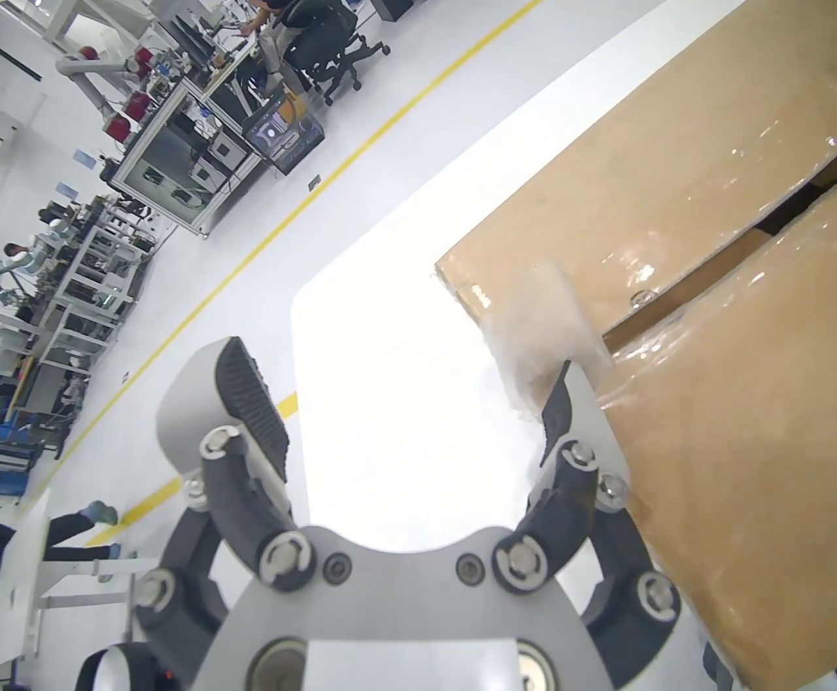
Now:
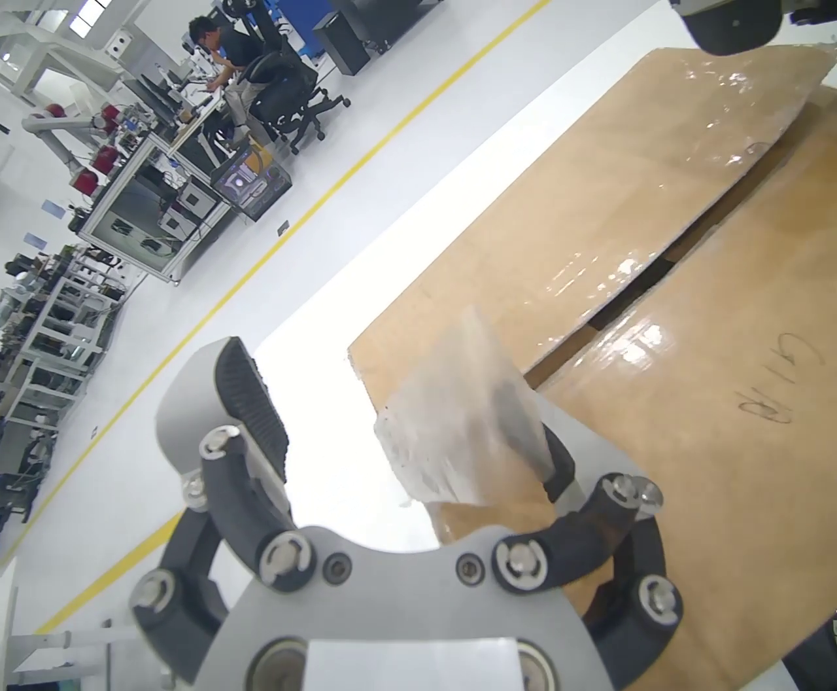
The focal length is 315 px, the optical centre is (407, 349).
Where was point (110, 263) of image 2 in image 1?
[140, 215]
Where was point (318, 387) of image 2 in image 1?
[364, 330]
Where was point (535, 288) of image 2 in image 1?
[677, 191]
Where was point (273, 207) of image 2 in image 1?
[304, 161]
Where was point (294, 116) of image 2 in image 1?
[329, 64]
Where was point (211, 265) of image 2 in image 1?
[240, 219]
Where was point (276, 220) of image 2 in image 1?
[307, 174]
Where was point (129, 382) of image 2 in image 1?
[159, 332]
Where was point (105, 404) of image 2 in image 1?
[136, 352]
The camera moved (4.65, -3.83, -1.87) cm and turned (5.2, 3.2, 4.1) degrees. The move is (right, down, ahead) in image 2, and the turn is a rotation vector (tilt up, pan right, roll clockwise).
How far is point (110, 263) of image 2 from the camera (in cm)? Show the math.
Match in image 1: (140, 215)
Lens distortion: too large to triangulate
Depth by eye ≈ 465.1 cm
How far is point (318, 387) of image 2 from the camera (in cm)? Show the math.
Match in image 1: (364, 330)
Lens distortion: small
With the camera's turn undone = (364, 330) rotated by (-5.2, -3.2, -4.1) degrees = (346, 362)
Shift in x = 346 - 318 = 28 px
Pixels from centre = 346 - 407 = -61 px
Depth = (focal length · move right - pixels from centre · move ahead) / shift = (315 · 4.65 - (-61) · (-1.87)) / 28 = (1464.75 - 114.07) / 28 = 1350.68 / 28 = 48.2 cm
